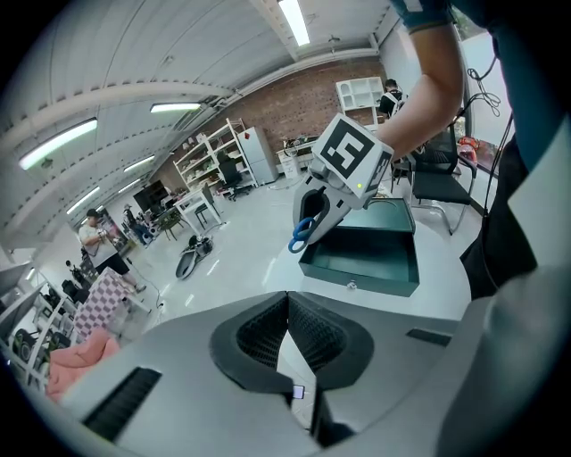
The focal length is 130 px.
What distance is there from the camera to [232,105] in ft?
16.442

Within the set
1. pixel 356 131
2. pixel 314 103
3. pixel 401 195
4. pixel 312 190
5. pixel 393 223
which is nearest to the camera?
pixel 356 131

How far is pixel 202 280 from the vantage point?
230.6cm

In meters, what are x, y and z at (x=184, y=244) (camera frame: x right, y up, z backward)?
(-3.578, -0.689, -4.067)

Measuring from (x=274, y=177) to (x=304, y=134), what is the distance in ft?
7.978

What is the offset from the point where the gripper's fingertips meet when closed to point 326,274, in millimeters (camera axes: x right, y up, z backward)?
(132, -117, -322)

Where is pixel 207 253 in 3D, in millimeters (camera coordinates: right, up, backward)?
(-1947, -708, -3035)

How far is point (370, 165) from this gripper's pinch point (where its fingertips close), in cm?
21.5

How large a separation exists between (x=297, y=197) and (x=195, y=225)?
578.3cm

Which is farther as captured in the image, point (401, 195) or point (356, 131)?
point (401, 195)

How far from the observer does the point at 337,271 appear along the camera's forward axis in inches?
15.49

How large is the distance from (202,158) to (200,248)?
5.761 m

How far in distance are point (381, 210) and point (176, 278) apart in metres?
3.922

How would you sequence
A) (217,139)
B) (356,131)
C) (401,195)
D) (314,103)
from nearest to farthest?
1. (356,131)
2. (401,195)
3. (314,103)
4. (217,139)

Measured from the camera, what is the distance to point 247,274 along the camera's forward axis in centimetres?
216.2

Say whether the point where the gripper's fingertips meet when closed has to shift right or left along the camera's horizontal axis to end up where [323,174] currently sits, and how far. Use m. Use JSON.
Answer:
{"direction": "right", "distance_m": 0.072}

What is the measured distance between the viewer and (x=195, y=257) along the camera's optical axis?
275.2 cm

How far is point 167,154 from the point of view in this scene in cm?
694.2

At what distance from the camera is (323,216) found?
327 millimetres

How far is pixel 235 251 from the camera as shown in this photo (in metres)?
2.804

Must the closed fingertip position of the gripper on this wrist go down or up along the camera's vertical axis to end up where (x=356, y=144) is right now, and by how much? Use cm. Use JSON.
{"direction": "up", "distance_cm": 19.2}

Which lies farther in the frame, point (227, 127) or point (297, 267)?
point (227, 127)

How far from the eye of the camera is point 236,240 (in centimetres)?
313.6

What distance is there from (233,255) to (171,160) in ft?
32.144

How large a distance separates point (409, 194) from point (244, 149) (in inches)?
242.95

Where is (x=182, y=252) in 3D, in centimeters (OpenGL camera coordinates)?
(-322.3, -86.1, -355.7)

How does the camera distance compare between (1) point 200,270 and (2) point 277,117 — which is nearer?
(1) point 200,270
